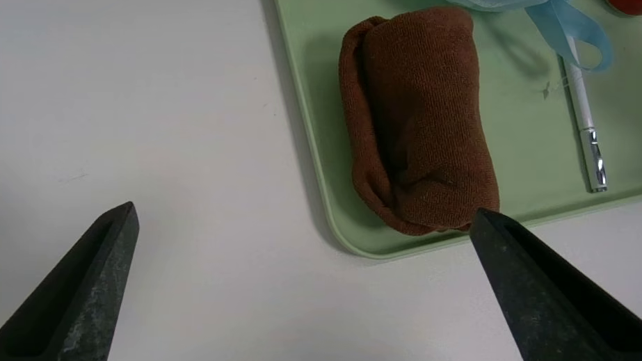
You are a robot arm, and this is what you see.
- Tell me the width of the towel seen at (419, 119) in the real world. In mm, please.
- About 73 millimetres.
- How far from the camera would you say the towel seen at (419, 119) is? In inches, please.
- About 9.6 inches.
